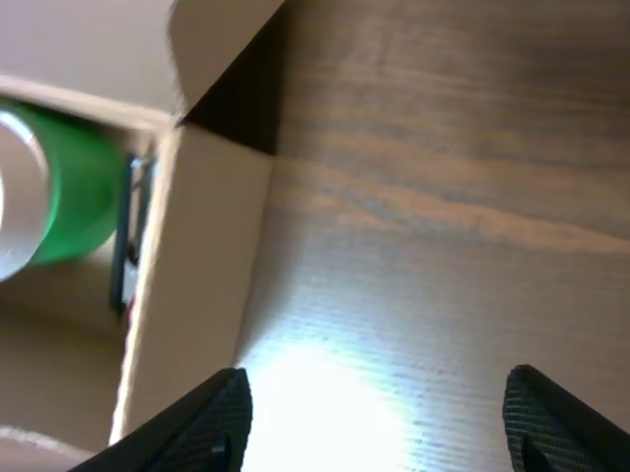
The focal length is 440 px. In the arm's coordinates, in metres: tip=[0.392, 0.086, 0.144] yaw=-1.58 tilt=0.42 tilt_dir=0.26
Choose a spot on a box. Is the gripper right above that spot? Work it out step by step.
Box: pixel (115, 61)
Where the gripper would land: (408, 294)
Offset right in the picture ≈ -0.098 m
Offset up in the picture ≈ 0.095 m
Picture right, in the arm's axes = (cos(yaw), sin(yaw)) = (cos(-1.58), sin(-1.58)) = (-0.009, -1.000)
Picture up, in the arm's axes = (-sin(yaw), cos(yaw)) = (1.000, -0.009)
Move = offset right × picture right + offset up × picture up = -0.098 × (-0.009, -1.000) + 0.095 × (1.000, -0.009) = (0.096, 0.097) m
Goal = tip + move = (0.392, 0.086) + (0.096, 0.097) = (0.488, 0.183) m
Length of the move = √(0.096² + 0.097²) = 0.136 m
Lined up (within 0.02 m)? 0.136 ≥ 0.02, so no
